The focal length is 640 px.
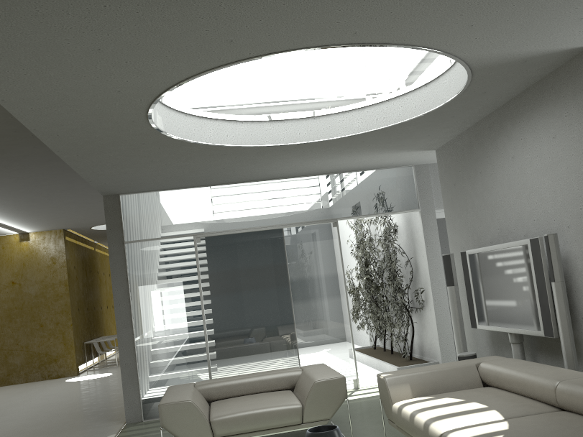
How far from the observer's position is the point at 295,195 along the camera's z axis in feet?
26.3

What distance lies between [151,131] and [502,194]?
10.4 feet

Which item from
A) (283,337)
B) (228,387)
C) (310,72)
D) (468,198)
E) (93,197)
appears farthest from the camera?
(93,197)

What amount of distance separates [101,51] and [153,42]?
0.29 metres

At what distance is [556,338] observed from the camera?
5148 mm

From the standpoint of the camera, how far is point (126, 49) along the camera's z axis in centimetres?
348

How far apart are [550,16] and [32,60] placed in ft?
9.59

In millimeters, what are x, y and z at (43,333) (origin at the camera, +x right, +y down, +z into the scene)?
(-5484, 2541, 14256)

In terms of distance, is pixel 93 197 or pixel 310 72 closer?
pixel 310 72

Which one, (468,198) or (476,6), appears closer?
(476,6)

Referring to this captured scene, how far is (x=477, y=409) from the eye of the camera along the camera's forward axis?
3893 millimetres

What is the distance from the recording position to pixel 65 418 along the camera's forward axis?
8.44 m

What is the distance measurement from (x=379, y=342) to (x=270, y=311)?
390 centimetres

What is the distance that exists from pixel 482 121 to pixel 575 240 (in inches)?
70.0

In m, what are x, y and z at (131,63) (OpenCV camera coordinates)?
(-0.91, -0.88, 3.69)

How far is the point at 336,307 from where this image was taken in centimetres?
785

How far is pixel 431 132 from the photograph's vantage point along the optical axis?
21.1 ft

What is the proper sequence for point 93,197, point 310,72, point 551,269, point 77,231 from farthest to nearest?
point 77,231 → point 93,197 → point 310,72 → point 551,269

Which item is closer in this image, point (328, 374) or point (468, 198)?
point (328, 374)

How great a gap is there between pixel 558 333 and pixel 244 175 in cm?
390

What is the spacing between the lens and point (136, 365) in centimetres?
753

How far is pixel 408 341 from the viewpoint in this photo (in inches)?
366

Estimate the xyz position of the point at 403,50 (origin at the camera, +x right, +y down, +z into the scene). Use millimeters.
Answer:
(841, -1257, 4782)
